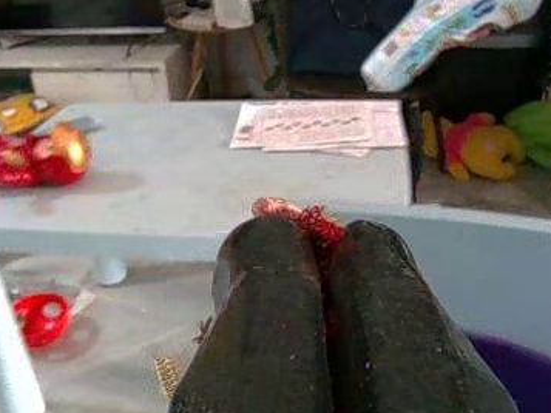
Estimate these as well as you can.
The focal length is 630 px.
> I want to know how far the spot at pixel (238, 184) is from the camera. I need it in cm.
I'd estimate 99.8 centimeters.
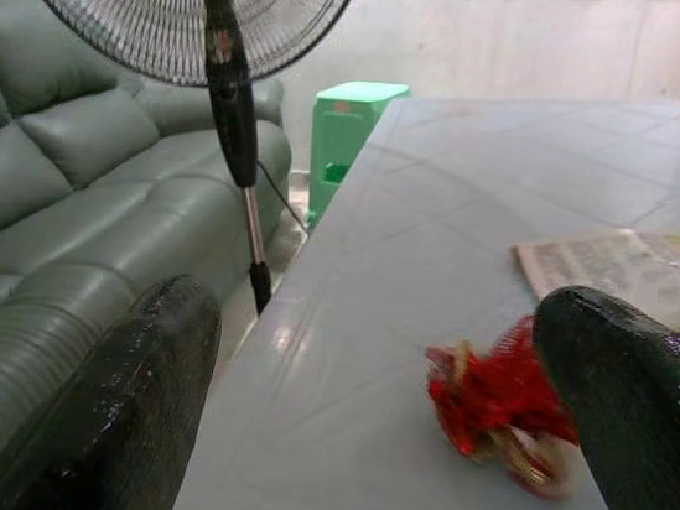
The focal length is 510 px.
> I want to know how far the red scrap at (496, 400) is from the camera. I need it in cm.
I'd estimate 19.1 centimeters.
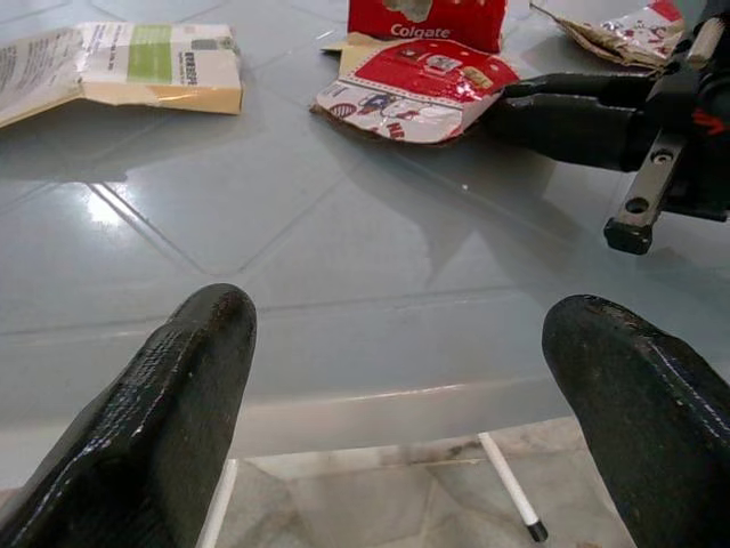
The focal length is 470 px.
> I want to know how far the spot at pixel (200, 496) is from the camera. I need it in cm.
I'd estimate 7.1 centimeters.
